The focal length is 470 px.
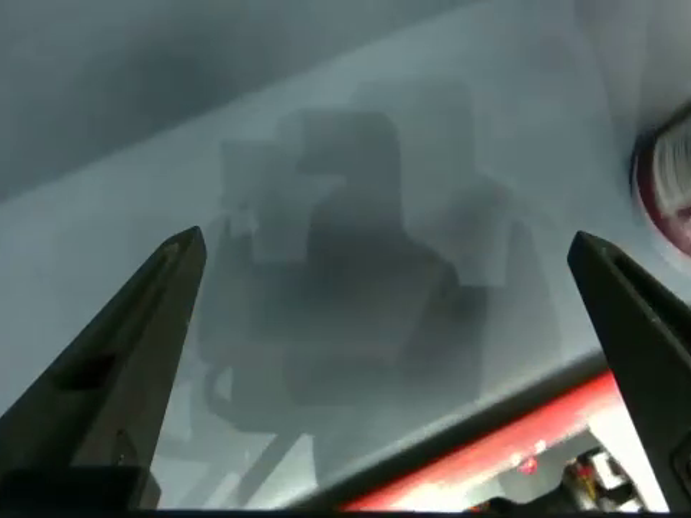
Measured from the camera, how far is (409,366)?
0.16m

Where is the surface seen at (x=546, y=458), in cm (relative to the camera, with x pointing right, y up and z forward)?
(6.9, -6.8, 15.8)

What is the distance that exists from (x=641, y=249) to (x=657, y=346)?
0.293ft

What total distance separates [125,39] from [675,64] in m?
0.22

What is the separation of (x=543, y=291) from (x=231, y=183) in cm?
11.9

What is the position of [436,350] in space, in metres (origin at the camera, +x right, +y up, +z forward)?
(0.031, -0.031, 0.158)

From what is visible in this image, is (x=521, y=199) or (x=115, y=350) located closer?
(x=115, y=350)

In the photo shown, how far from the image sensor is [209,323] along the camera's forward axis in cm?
16.5

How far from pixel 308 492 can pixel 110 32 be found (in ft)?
0.63

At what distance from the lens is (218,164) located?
179 mm

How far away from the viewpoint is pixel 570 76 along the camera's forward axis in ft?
0.59

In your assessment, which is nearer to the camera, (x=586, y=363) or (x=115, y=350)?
(x=115, y=350)

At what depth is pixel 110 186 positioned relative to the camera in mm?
179

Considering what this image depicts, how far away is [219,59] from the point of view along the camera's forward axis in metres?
0.19

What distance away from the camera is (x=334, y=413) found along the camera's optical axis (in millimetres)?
155

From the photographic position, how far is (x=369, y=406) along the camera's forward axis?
0.15 meters

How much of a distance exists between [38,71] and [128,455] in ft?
0.58

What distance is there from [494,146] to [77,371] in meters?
0.15

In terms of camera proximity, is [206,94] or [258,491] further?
[206,94]

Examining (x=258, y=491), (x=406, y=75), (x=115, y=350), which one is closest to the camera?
(x=115, y=350)

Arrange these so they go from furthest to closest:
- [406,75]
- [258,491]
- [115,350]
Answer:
[406,75] > [258,491] > [115,350]

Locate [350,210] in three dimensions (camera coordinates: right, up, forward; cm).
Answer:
(0.2, 1.7, 17.2)

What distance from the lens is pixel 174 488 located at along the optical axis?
0.499ft
